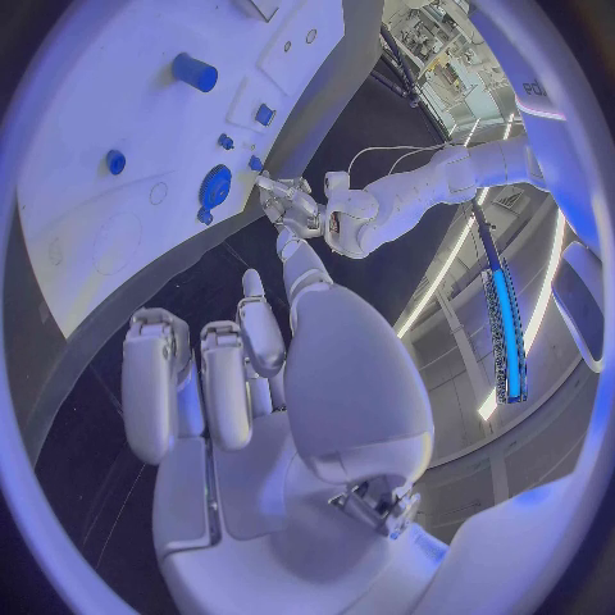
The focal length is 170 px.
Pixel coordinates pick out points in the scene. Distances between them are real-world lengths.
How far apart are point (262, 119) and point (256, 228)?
0.708 meters

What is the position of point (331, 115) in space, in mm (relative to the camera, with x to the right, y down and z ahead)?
(101, -515, 440)

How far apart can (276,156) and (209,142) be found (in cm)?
23.8

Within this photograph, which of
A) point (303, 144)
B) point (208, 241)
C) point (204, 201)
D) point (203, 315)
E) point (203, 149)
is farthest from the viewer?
point (203, 315)

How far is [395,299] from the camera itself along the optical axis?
119.1cm

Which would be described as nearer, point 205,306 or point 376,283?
point 205,306

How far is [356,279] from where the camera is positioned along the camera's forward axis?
3.627ft

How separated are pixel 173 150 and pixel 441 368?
3395 mm

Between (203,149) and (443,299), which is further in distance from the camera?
(443,299)

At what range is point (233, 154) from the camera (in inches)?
8.56

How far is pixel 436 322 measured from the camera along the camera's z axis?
243.7 cm

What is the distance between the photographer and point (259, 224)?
2.823ft

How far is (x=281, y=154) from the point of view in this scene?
36.9cm

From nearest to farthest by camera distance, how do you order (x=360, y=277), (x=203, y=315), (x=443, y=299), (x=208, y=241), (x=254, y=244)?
1. (x=208, y=241)
2. (x=203, y=315)
3. (x=254, y=244)
4. (x=360, y=277)
5. (x=443, y=299)

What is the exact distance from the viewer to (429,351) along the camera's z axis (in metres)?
2.434

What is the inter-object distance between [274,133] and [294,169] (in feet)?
0.967

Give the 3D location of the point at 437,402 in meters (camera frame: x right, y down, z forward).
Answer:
(2.186, 1.233, 2.095)

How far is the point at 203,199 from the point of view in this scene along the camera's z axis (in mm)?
207

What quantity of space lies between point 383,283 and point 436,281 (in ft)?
5.175

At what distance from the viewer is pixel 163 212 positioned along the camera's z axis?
16.0 centimetres

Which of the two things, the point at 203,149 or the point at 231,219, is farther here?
the point at 231,219

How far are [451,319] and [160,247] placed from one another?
3.072 metres

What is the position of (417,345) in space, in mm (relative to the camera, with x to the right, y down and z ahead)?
(2038, 540, 2613)
